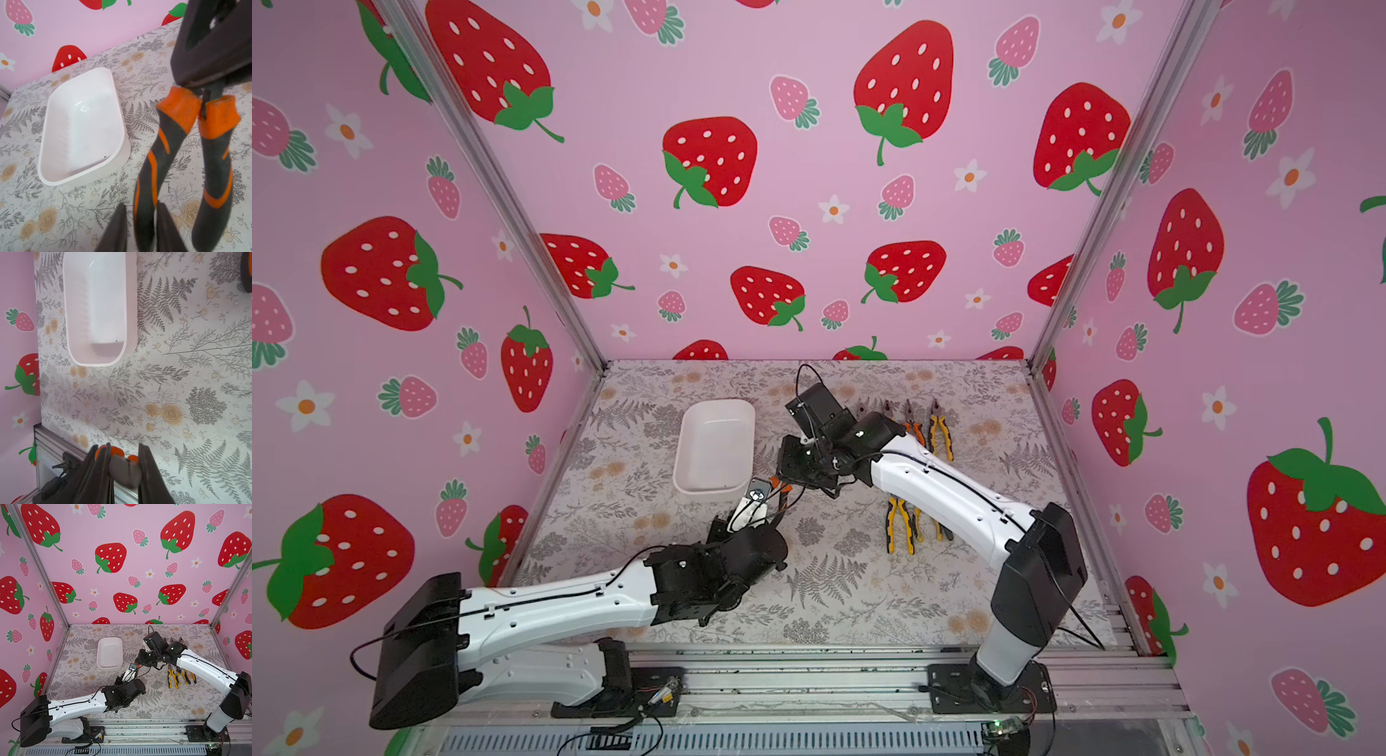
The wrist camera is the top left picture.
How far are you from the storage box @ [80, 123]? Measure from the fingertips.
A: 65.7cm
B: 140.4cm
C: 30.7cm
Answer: C
